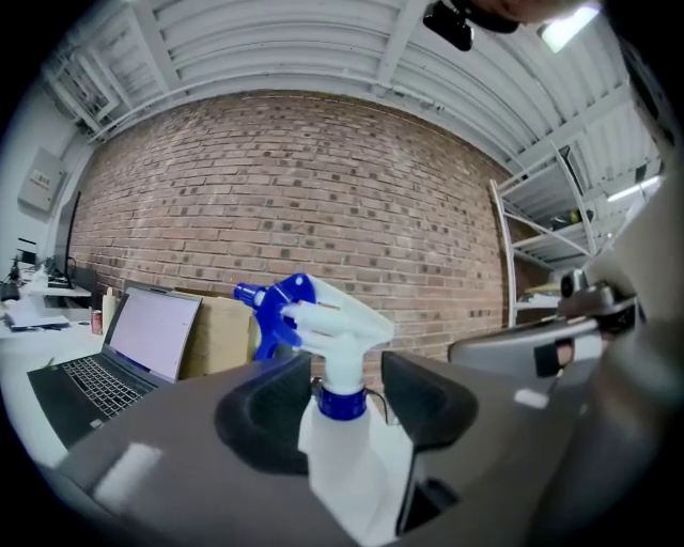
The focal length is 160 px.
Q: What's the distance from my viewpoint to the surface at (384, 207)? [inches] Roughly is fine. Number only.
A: 28
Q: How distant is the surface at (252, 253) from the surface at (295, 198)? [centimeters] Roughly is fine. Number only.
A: 30
